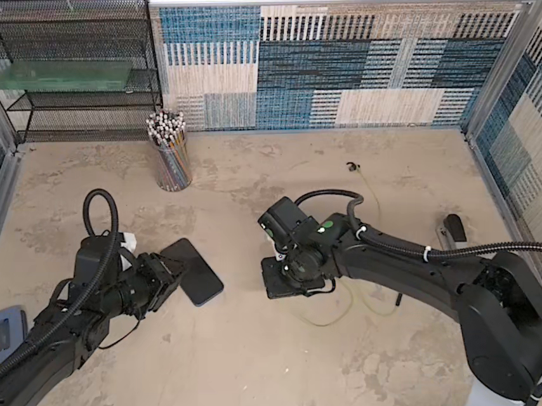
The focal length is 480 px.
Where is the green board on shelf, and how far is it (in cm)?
(29, 76), 99.6 cm
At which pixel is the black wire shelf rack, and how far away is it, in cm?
(62, 68), 108.9 cm
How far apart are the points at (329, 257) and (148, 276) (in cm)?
28.8
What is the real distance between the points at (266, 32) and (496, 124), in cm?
60.8
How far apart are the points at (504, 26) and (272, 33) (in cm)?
50.5
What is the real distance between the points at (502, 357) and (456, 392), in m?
0.43
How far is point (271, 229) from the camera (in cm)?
74.7
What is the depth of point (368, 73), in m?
1.16
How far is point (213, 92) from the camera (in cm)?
117.8
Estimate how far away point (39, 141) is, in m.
1.25
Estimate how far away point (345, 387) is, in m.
0.84
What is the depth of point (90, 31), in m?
1.04
